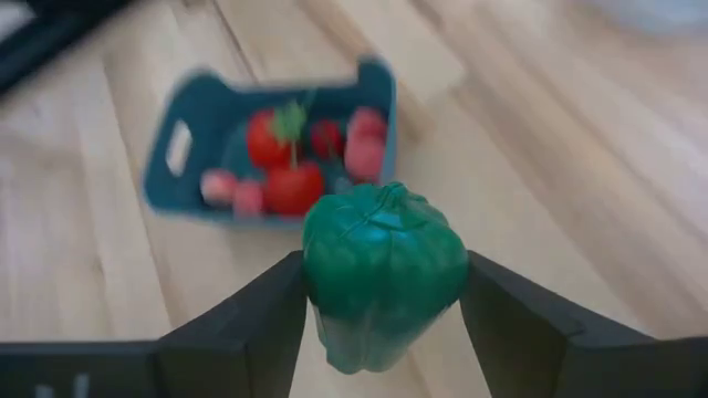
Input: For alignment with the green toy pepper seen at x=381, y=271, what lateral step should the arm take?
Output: left 0.003 metres
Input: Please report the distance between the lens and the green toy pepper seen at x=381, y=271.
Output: 0.084 metres
